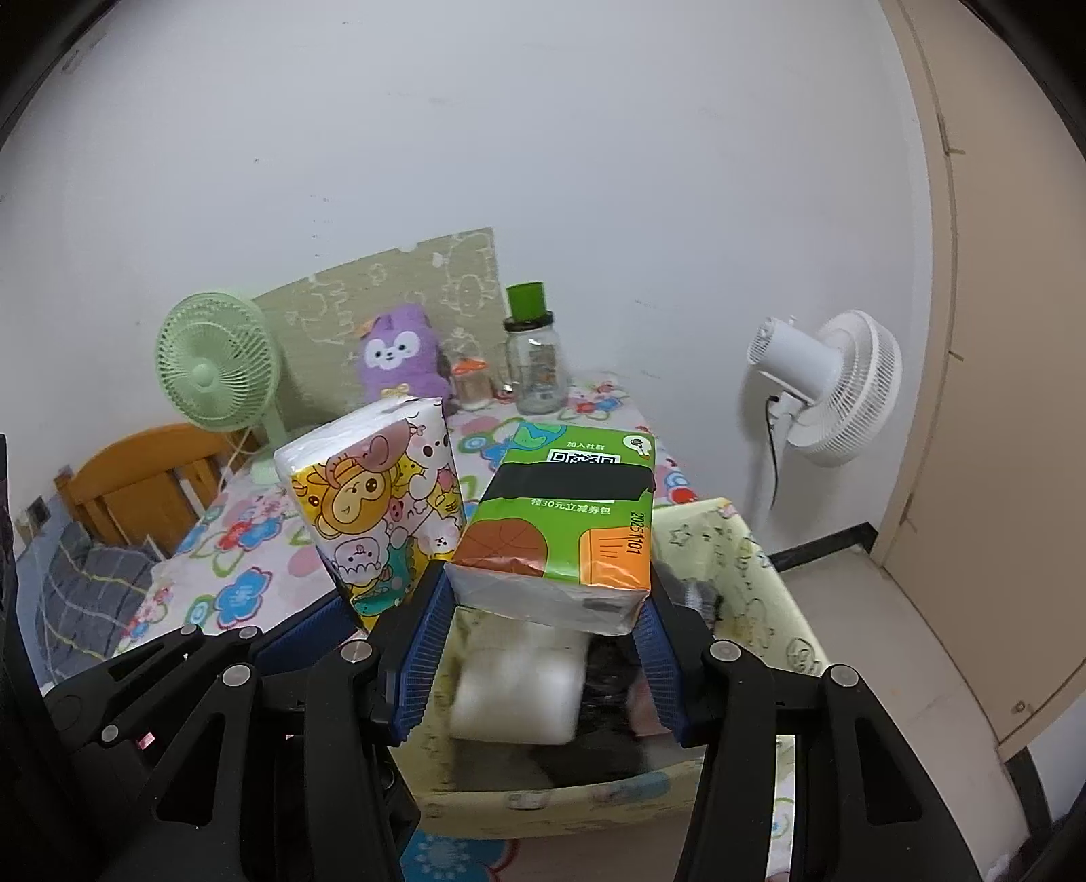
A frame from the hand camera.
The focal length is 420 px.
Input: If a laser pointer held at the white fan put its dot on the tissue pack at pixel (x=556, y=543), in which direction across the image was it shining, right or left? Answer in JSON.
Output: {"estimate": "left"}
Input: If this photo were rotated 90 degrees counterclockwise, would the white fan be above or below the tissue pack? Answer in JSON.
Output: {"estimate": "above"}
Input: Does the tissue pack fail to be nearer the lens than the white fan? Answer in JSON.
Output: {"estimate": "no"}
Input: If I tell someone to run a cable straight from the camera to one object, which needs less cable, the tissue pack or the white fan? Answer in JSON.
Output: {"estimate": "the tissue pack"}
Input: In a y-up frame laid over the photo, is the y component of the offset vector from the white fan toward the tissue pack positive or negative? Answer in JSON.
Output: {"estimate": "negative"}
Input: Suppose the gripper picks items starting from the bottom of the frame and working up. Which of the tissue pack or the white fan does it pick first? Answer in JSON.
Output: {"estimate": "the tissue pack"}
